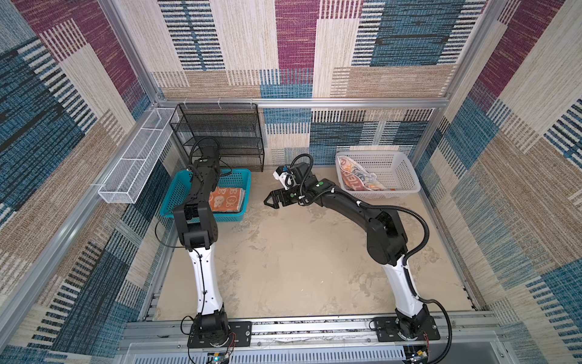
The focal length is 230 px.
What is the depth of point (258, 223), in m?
1.018
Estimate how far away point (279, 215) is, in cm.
103.3
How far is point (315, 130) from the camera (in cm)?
110.6
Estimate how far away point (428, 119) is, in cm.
105.9
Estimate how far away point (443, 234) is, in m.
1.022
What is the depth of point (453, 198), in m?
0.962
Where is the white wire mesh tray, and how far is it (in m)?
(146, 146), 0.830 m
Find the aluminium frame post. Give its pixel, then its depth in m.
(417, 158), 1.203 m
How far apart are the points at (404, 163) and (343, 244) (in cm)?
51.7
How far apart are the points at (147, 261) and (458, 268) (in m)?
1.231
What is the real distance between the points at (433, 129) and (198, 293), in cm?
116.1
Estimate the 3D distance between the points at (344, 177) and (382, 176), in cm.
21.1
